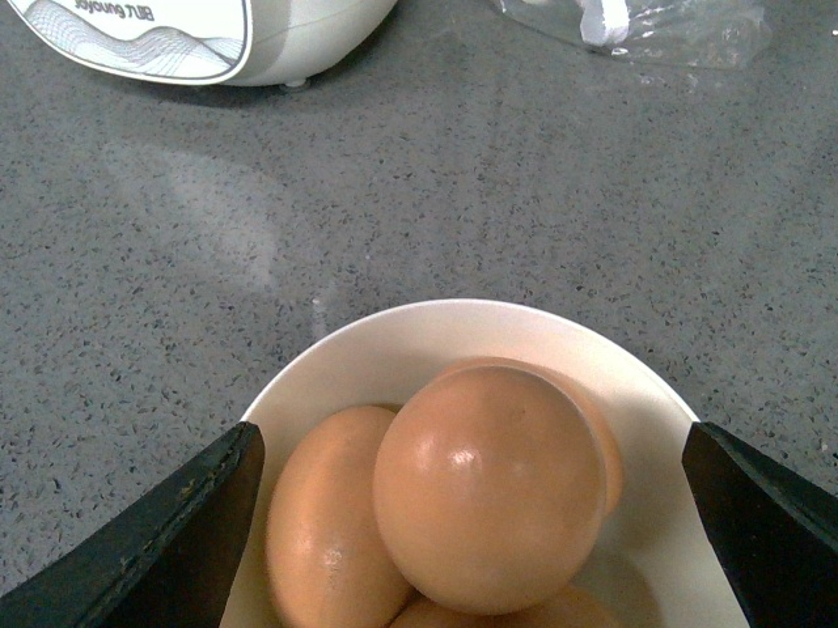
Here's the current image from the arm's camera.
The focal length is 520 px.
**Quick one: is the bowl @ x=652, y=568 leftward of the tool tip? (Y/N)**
N

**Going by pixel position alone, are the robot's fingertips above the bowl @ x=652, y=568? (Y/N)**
Y

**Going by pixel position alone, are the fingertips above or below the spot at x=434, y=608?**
above

